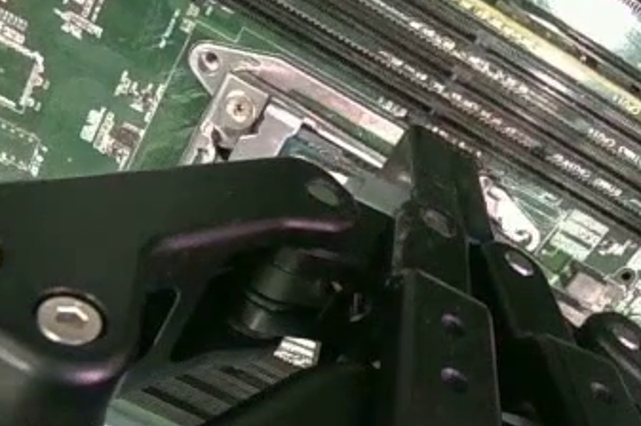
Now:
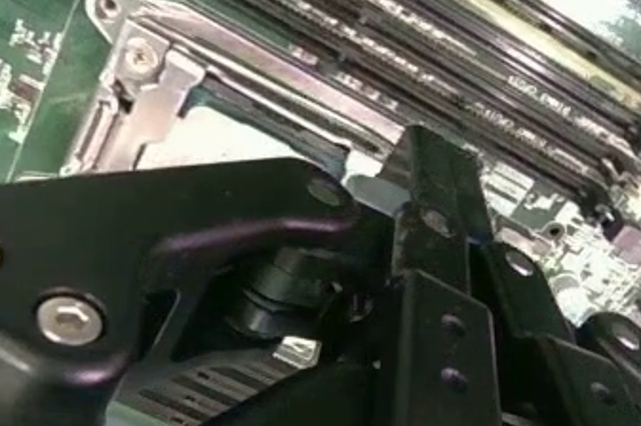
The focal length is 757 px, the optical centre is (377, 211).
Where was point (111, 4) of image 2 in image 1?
[213, 58]
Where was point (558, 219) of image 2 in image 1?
[629, 264]
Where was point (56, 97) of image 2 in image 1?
[154, 144]
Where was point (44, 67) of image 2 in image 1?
[146, 115]
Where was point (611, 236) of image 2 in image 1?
out of view
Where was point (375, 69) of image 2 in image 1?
[462, 122]
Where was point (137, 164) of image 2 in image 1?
hidden
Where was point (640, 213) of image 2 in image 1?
out of view
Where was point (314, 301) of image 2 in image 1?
on the gripper
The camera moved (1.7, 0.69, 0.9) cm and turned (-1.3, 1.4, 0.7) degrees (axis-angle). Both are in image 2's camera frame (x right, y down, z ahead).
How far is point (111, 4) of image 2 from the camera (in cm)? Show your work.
Match in image 1: (213, 58)
Lens distortion: small
Without the rotation = (213, 58) rotated by (1.3, -1.4, -0.7) degrees = (191, 41)
Shift in x = 191 − 111 = 80 px
Pixels from centre = 191 − 377 = -186 px
Depth = (focal length × move right − pixels from centre × move ahead) ÷ shift = (757 × 1.7 − (-186) × 0.9) ÷ 80 = (1286.9 − (-167.4)) ÷ 80 = 1454.3 ÷ 80 = 18.2 cm
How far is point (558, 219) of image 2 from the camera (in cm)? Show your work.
Match in image 1: (629, 264)
Lens distortion: small
Without the rotation = (629, 264) rotated by (1.3, -1.4, -0.7) degrees = (609, 243)
Shift in x = 609 − 558 = 51 px
Pixels from centre = 609 − 377 = 232 px
Depth = (focal length × move right − pixels from centre × move ahead) ÷ shift = (757 × 1.7 − 232 × 0.9) ÷ 51 = (1286.9 − 208.8) ÷ 51 = 1078.1 ÷ 51 = 21.1 cm
